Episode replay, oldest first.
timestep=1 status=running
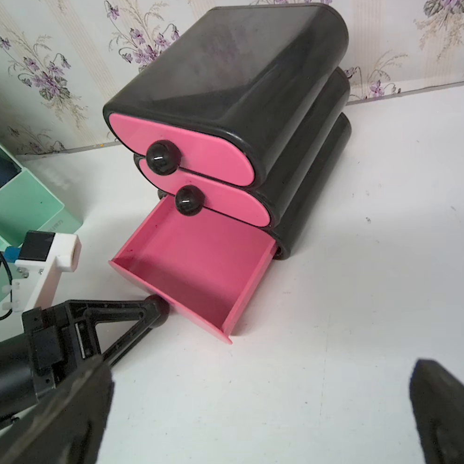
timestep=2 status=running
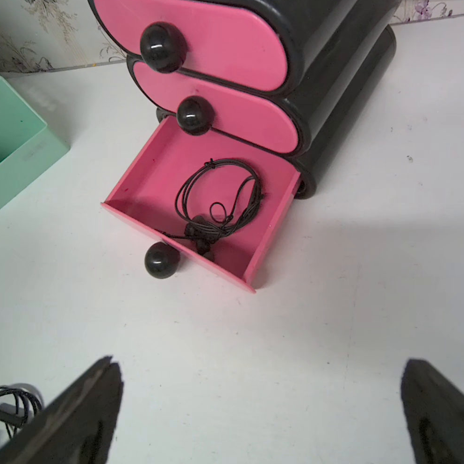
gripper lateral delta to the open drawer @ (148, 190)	left: 12 cm
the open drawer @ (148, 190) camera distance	34 cm
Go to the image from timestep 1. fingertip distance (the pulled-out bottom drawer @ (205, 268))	29 cm
